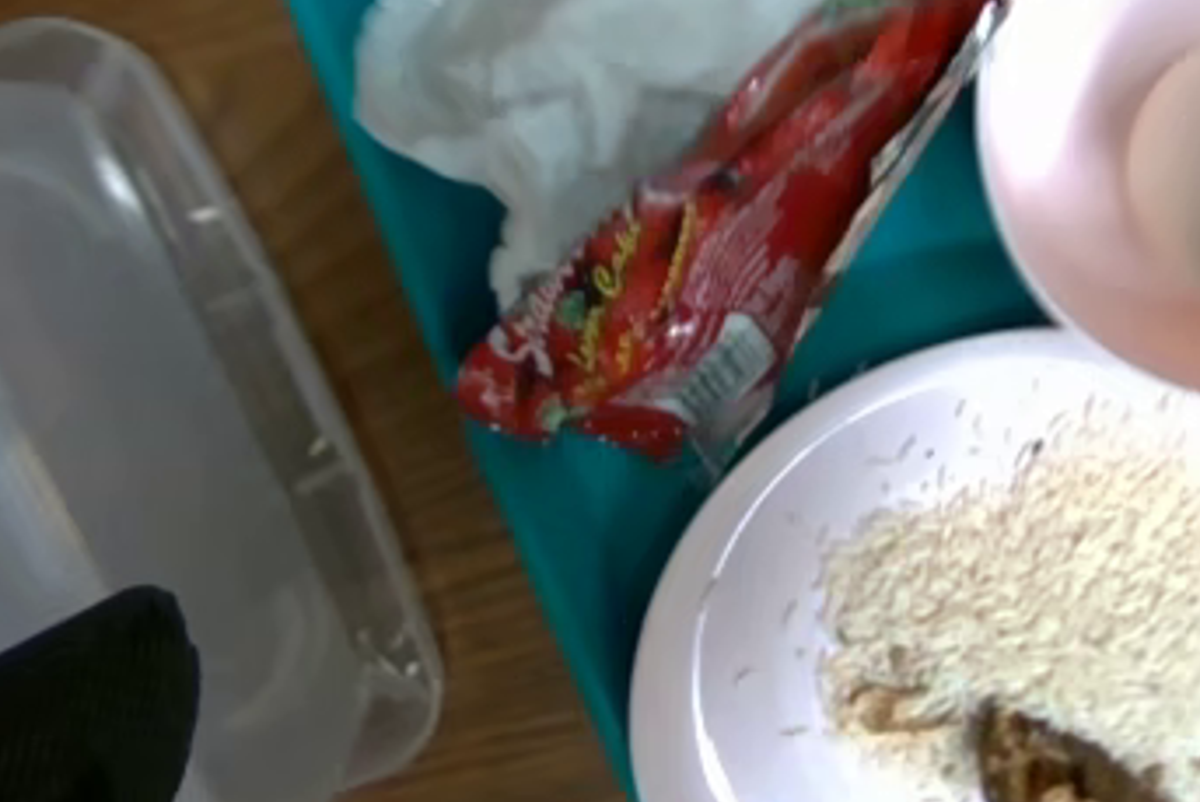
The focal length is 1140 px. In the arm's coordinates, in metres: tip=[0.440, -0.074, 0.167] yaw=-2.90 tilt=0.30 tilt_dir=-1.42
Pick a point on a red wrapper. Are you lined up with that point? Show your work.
Red wrapper: at (634, 351)
Going straight down, the gripper lands at: (719, 302)
Offset right in the picture ≈ -0.018 m
Offset up in the picture ≈ -0.010 m
Picture right, in the arm's axes = (cos(yaw), sin(yaw)) = (cos(-2.90), sin(-2.90)) = (-0.971, -0.239)
Picture up, in the arm's axes = (-sin(yaw), cos(yaw)) = (0.239, -0.971)
Move = offset right × picture right + offset up × picture up = -0.018 × (-0.971, -0.239) + (-0.010) × (0.239, -0.971) = (0.015, 0.014) m
New position = tip + move = (0.440, -0.074) + (0.015, 0.014) = (0.455, -0.060) m
Length of the move = √(0.015² + 0.014²) = 0.021 m
Lined up (within 0.02 m)? 0.021 ≥ 0.02, so no
